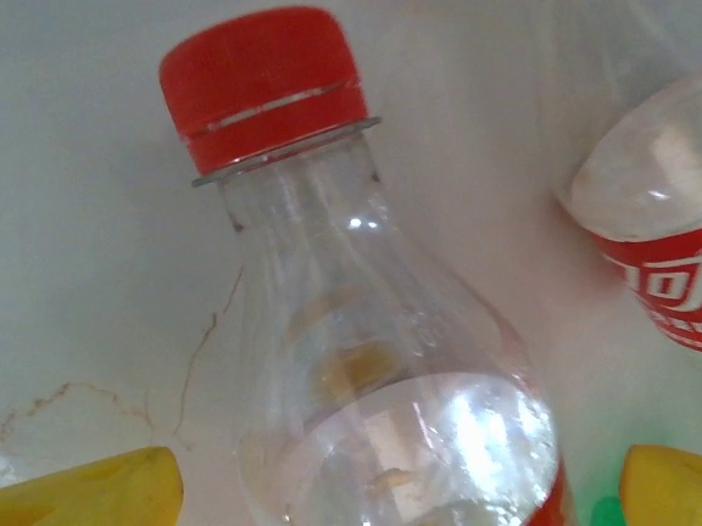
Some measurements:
1. From the camera's view, if the gripper moved a little leftward, would the space between it and the bottle @ (x=675, y=191) get larger or smaller?
larger
2. If the gripper pulled the bottle @ (x=675, y=191) sideways toward itself, which way would the bottle @ (x=675, y=191) slide, right or left, from the camera's view?
left
